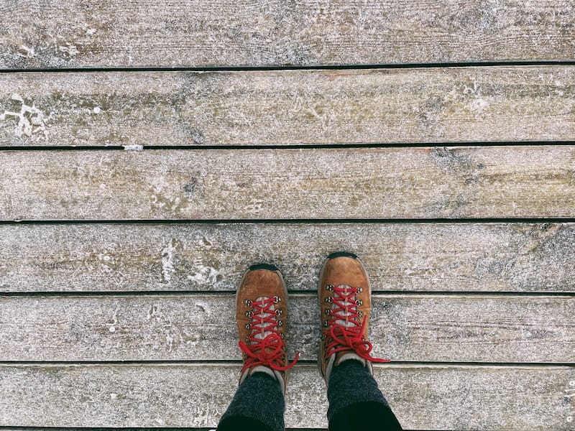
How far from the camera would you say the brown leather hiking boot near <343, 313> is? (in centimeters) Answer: 88.4
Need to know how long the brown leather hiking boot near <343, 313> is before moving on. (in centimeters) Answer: 27.4
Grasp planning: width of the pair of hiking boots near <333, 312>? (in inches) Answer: 10.9
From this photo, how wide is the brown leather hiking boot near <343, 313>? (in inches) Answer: 3.7
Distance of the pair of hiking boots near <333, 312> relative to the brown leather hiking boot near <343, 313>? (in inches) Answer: 0.9
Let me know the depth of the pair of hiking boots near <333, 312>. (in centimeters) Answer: 87.9
